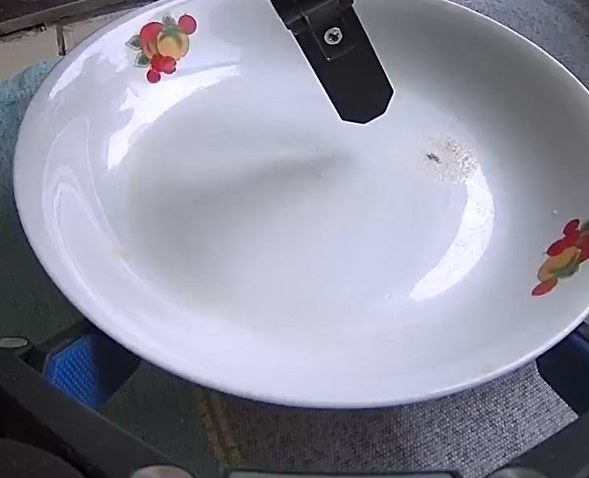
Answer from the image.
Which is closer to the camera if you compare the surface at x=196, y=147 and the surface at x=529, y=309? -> surface at x=529, y=309
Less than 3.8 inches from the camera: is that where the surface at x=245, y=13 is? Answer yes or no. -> No
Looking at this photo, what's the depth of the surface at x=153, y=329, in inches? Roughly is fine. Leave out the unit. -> 5
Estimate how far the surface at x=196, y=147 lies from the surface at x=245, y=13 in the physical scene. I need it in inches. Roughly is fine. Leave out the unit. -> 2
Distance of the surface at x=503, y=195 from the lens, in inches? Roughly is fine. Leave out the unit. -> 7
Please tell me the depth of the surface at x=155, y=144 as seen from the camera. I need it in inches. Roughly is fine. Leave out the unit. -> 7
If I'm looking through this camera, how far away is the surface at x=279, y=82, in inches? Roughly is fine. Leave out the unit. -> 8
